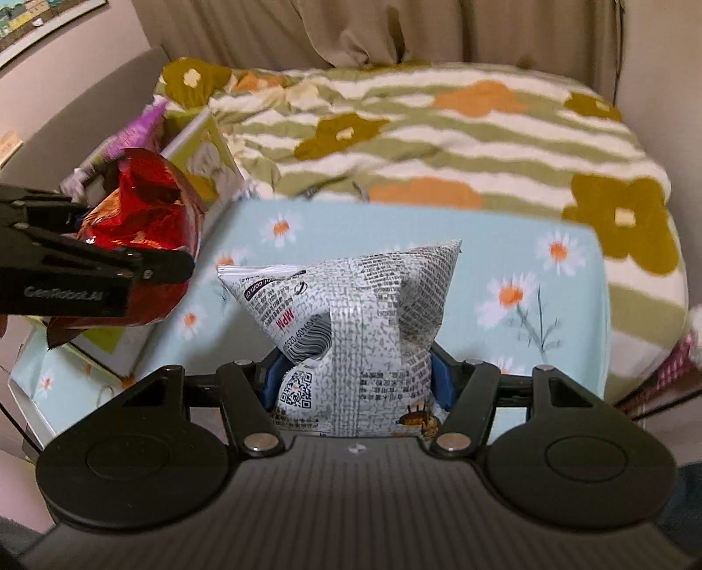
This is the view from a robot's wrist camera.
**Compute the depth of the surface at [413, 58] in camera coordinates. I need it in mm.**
~1082 mm.

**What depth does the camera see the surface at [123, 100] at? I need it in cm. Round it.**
~106 cm.

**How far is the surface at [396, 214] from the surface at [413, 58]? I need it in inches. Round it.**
~44 in.

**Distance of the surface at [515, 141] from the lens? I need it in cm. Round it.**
~66 cm.

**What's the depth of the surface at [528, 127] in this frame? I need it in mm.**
~681 mm.

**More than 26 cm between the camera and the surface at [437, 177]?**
Yes.

